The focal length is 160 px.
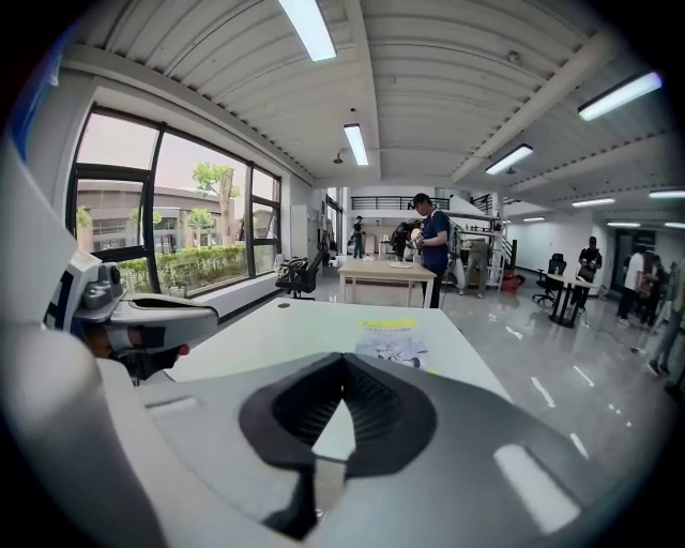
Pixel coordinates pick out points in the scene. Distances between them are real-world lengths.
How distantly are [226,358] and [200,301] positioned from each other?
1.997 metres

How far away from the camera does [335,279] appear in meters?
4.358

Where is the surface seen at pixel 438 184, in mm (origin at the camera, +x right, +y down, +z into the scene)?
(2524, -2387, 3643)

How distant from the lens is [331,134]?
222.2 centimetres

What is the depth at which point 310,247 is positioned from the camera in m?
3.677

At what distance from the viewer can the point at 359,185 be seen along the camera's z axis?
4140 mm

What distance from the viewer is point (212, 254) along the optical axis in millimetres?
2026

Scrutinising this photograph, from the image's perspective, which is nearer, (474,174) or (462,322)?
(462,322)

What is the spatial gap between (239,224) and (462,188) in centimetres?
528.6

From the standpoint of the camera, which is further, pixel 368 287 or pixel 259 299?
pixel 368 287

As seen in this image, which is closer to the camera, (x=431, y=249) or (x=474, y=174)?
(x=431, y=249)

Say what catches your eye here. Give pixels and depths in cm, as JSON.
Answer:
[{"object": "wooden table", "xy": [389, 274], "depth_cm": 157.6}]

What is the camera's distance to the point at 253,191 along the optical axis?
2698 millimetres

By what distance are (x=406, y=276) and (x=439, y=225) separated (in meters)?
0.684

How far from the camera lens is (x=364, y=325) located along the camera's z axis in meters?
0.545

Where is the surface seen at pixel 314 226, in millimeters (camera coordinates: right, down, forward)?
(-709, -1139, 3753)

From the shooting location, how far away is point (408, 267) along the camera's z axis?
1.903 metres

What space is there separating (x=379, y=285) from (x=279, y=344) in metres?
3.568
